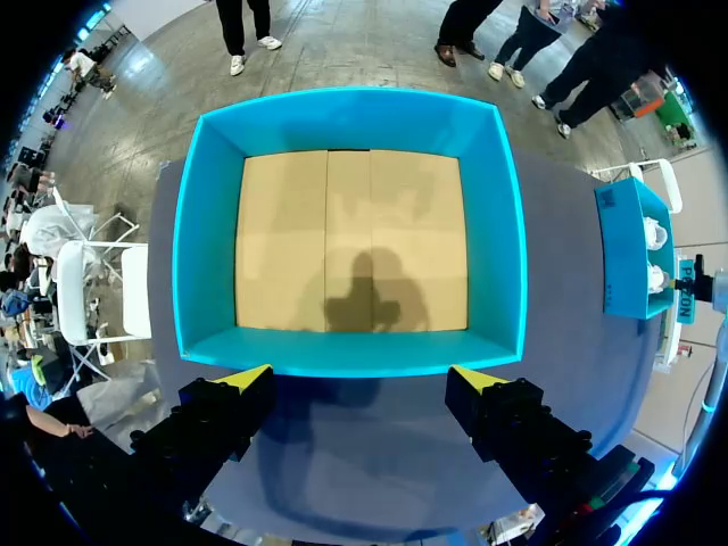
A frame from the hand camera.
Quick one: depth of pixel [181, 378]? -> about 34.1 cm
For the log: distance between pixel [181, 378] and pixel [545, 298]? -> about 70.3 cm
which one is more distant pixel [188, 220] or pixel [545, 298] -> pixel [545, 298]
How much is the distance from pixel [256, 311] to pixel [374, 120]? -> about 31.8 cm
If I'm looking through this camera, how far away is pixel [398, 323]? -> about 33.7 cm
